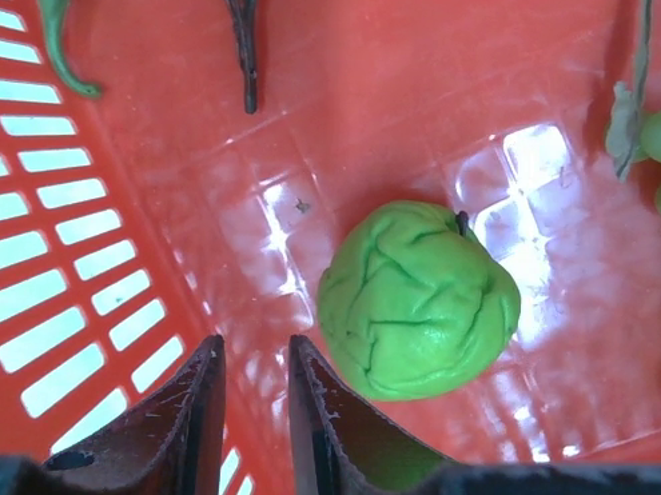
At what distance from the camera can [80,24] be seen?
9.56 inches

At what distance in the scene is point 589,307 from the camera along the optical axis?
0.24 meters

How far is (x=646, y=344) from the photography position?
0.786 feet

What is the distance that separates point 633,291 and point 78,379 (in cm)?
21.0

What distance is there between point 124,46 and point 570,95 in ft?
0.59

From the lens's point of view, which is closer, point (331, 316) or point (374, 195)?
point (331, 316)

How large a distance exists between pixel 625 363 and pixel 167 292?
0.19 m

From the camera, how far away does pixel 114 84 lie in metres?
0.25

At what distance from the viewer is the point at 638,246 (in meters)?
0.23

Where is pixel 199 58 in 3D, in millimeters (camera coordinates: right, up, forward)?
(-55, 79, 239)

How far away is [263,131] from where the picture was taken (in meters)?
0.24

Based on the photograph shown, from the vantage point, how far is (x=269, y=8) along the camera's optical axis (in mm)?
233

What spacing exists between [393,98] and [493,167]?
48 mm

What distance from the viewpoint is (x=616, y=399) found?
9.61 inches

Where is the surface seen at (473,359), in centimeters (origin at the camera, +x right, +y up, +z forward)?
(4.5, -3.6, 18.8)

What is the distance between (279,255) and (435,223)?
3.17 inches

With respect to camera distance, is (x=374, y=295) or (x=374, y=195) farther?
(x=374, y=195)

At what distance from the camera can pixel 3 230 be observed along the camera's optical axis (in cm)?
17.7

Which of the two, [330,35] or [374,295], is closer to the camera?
[374,295]

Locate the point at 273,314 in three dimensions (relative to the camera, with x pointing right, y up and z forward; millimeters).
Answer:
(-26, -30, 256)

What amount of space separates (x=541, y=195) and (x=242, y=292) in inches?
5.11
